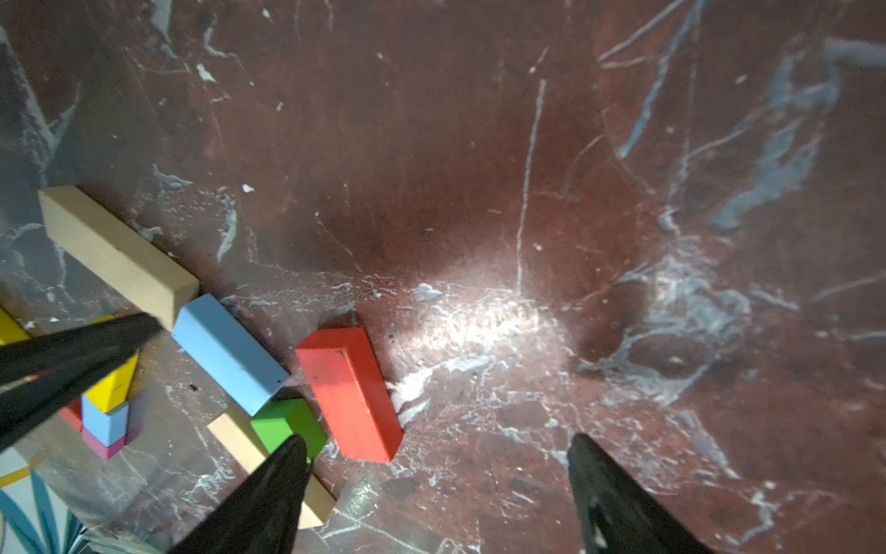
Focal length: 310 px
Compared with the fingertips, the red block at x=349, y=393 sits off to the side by 3.9 centimetres to the left.
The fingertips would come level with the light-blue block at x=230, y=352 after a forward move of 6.0 centimetres.
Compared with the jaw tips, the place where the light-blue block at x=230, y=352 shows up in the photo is higher.
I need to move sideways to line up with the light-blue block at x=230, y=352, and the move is 10.5 centimetres to the left.
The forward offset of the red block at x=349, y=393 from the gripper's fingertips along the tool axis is 3.6 centimetres.
